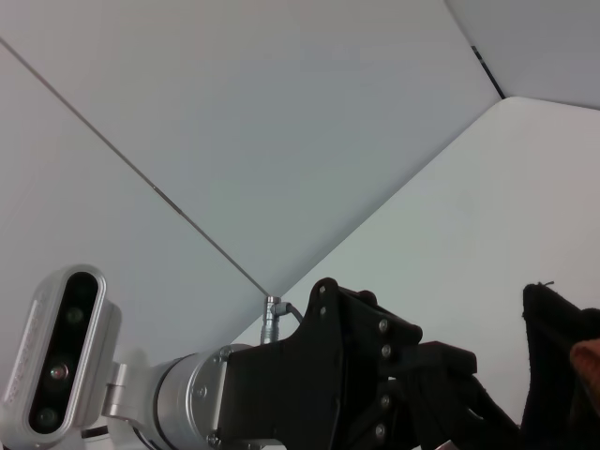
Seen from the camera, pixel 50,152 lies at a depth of 602 millimetres.
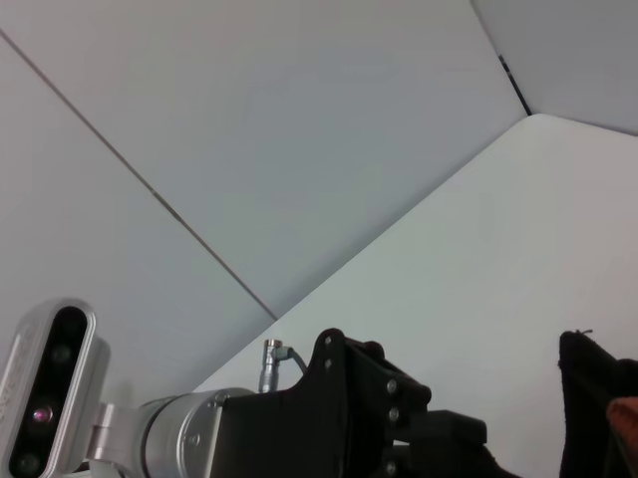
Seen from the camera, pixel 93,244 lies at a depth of 643 millimetres.
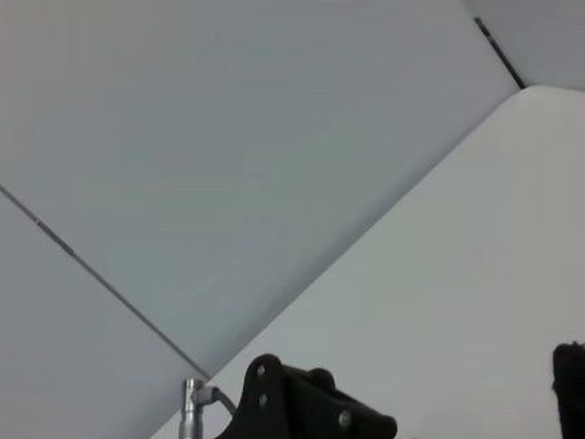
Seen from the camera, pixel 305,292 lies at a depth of 748 millimetres.
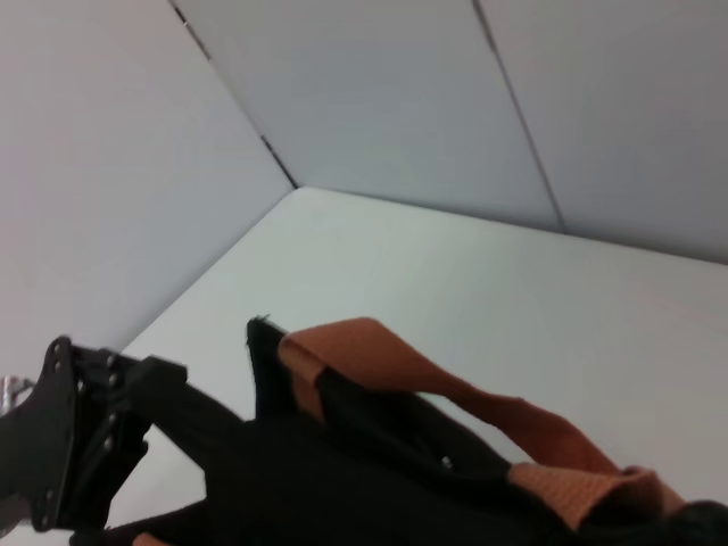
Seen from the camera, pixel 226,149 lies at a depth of 817 millimetres.
